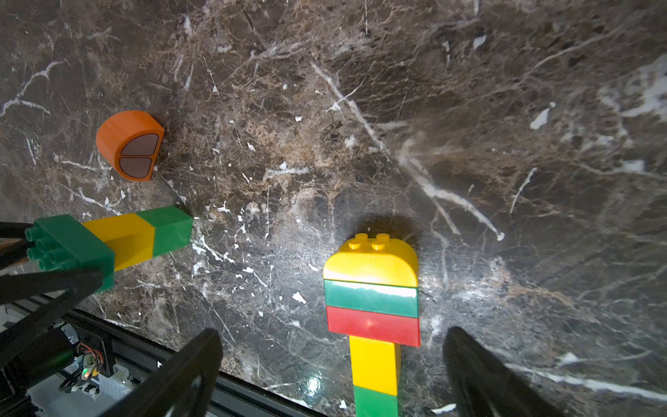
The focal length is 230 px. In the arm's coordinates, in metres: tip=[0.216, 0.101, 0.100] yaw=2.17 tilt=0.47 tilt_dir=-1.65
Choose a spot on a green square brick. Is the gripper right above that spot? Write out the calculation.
Green square brick: pixel (172, 223)
Where the gripper would land: (369, 274)
Offset right in the picture ≈ -0.201 m
Offset up in the picture ≈ 0.010 m
Picture right, in the arm's axes = (cos(yaw), sin(yaw)) = (cos(2.17), sin(2.17)) = (-0.564, 0.826)
Picture up, in the arm's axes = (-sin(yaw), cos(yaw)) = (-0.826, -0.564)
Move = offset right × picture right + offset up × picture up = -0.201 × (-0.564, 0.826) + 0.010 × (-0.826, -0.564) = (0.105, -0.172) m
Goal = tip + move = (0.216, 0.101) + (0.105, -0.172) = (0.321, -0.071) m
Length of the move = √(0.105² + (-0.172)²) = 0.202 m
Lined up (within 0.02 m)? 0.202 ≥ 0.02, so no
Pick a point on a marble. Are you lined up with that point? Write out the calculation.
Marble: pixel (457, 126)
Where the gripper would land: (369, 274)
Offset right in the picture ≈ 0.047 m
Offset up in the picture ≈ 0.088 m
Picture right, in the arm's axes = (cos(yaw), sin(yaw)) = (cos(2.17), sin(2.17)) = (-0.564, 0.826)
Picture up, in the arm's axes = (-sin(yaw), cos(yaw)) = (-0.826, -0.564)
Move = offset right × picture right + offset up × picture up = 0.047 × (-0.564, 0.826) + 0.088 × (-0.826, -0.564) = (-0.099, -0.011) m
Goal = tip + move = (0.216, 0.101) + (-0.099, -0.011) = (0.117, 0.090) m
Length of the move = √((-0.099)² + (-0.011)²) = 0.100 m
Lined up (within 0.02 m)? 0.100 ≥ 0.02, so no
